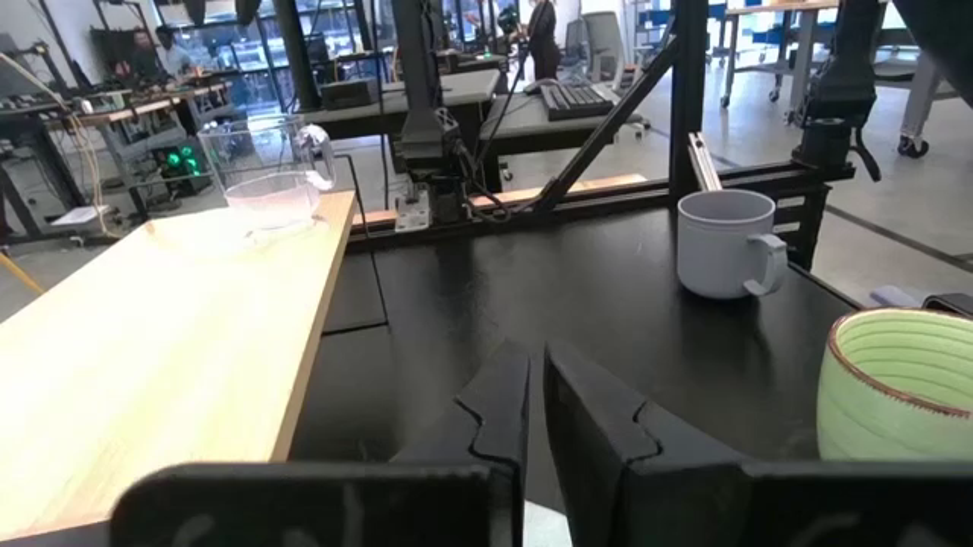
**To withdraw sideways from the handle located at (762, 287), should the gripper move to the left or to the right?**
left

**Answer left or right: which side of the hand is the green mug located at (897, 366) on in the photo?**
right

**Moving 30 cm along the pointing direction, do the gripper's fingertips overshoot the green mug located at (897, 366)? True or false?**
true

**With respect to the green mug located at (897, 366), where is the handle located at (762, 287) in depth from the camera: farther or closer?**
farther

